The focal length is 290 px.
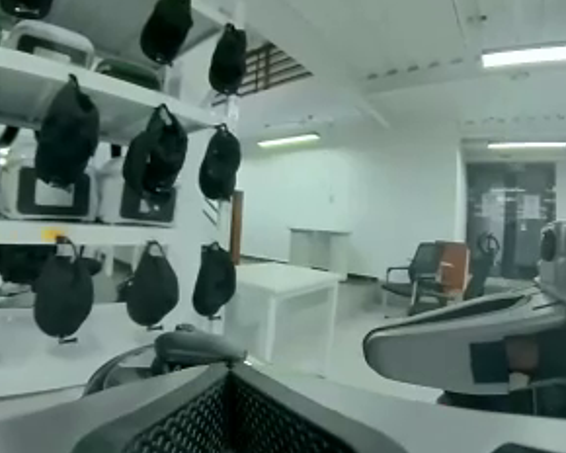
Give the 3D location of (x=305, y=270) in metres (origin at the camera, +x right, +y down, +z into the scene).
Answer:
(0.166, 0.319, 2.163)

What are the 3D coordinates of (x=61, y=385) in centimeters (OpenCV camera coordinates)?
(-57.2, 44.0, 59.8)

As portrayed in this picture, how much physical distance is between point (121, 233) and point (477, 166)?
569.7 cm

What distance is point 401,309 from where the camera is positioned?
387.4 centimetres

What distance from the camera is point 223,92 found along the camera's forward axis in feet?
3.257

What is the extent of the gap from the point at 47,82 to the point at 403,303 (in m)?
4.309

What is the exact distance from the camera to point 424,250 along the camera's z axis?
3.640m

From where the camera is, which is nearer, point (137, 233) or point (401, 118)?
point (137, 233)

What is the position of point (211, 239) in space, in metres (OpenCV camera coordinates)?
(-0.243, 0.045, 0.993)

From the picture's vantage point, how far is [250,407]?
0.090m

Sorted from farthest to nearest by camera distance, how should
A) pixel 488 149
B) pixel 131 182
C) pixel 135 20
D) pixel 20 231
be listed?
pixel 488 149 > pixel 135 20 > pixel 131 182 > pixel 20 231

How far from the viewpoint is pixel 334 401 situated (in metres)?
0.079

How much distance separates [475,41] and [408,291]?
8.693 feet

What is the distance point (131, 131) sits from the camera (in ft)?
3.574

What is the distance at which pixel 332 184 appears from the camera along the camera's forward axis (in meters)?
4.711

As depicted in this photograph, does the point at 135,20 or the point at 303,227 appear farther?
the point at 303,227

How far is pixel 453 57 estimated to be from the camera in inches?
106.81

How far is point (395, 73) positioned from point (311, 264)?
2.860 m

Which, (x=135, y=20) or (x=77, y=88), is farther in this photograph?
(x=135, y=20)

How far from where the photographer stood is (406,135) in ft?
13.824

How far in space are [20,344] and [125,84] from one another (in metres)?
0.848

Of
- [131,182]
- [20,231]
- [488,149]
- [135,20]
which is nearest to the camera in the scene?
[20,231]

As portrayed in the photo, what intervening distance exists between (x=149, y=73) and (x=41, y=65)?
559 millimetres
